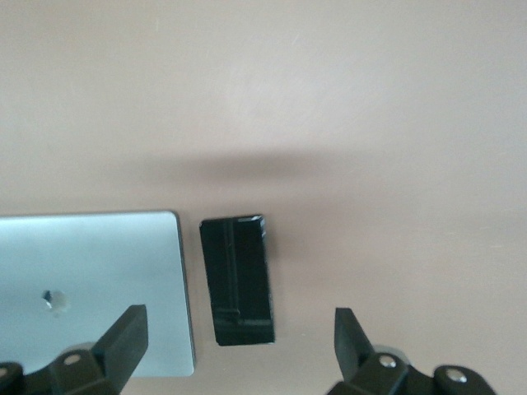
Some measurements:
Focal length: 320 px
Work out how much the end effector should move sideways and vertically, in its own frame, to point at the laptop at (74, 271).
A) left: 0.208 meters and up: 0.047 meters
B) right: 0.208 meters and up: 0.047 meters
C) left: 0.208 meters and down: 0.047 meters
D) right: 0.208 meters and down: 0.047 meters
C
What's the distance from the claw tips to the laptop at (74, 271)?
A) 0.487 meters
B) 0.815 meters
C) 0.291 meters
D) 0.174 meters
C
